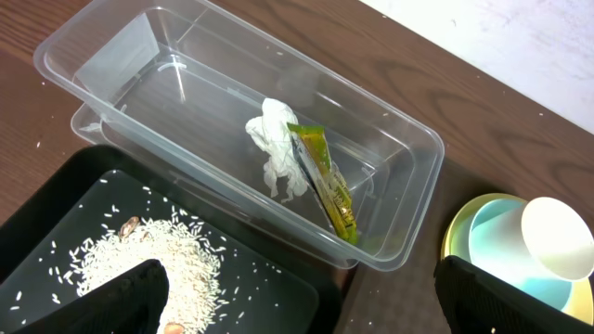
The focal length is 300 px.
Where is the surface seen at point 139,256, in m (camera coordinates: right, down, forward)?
(-0.148, 0.083, 0.278)

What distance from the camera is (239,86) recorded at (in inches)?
14.04

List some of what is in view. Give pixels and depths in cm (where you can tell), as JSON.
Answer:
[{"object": "black tray", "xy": [277, 288], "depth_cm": 29.4}, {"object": "tissue", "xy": [274, 152], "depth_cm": 30.7}, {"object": "clear tub", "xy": [407, 213]}]

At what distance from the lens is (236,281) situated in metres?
0.288

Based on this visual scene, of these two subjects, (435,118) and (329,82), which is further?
(435,118)

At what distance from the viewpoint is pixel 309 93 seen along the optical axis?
1.004ft

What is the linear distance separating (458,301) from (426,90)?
40.8 cm

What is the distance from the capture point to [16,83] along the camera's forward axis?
317 millimetres

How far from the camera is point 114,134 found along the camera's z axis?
1.033ft

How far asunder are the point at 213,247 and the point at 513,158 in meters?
0.413

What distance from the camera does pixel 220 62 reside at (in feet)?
1.108

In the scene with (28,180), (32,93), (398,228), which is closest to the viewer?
(398,228)

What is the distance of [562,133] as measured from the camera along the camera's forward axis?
0.455 metres

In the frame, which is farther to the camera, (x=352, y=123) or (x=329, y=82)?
(x=352, y=123)

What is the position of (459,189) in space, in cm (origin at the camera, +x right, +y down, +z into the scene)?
(20.4, 2.8, 38.0)

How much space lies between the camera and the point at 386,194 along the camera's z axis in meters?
0.328

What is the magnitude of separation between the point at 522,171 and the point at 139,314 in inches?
19.07

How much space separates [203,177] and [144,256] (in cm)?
10.0
